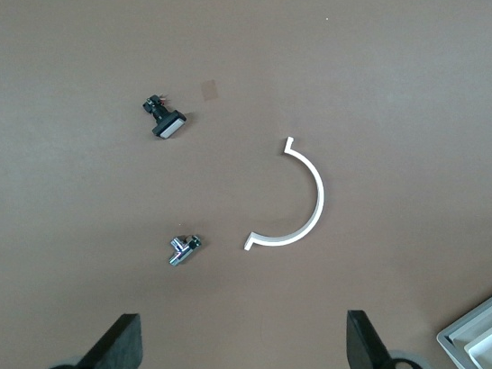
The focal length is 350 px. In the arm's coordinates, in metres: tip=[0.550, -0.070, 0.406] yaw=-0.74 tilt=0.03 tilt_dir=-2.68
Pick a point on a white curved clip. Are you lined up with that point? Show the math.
White curved clip: pixel (263, 240)
Where the gripper would land: (264, 195)
Error right in the image ≈ -0.003 m
Error up in the image ≈ -0.073 m
Image right, in the arm's axes = (cos(yaw), sin(yaw)) = (cos(-0.74), sin(-0.74)) = (0.738, -0.674)
Image up, in the arm's axes = (-sin(yaw), cos(yaw)) = (0.674, 0.738)
Move = error right × image right + error up × image up = -0.003 × (0.738, -0.674) + (-0.073) × (0.674, 0.738) = (-0.051, -0.052) m
Goal = tip + move = (0.550, -0.070) + (-0.051, -0.052) = (0.499, -0.122) m
Distance to move = √((-0.051)² + (-0.052)²) = 0.073 m
Lined up (within 0.02 m)? 0.073 ≥ 0.02, so no
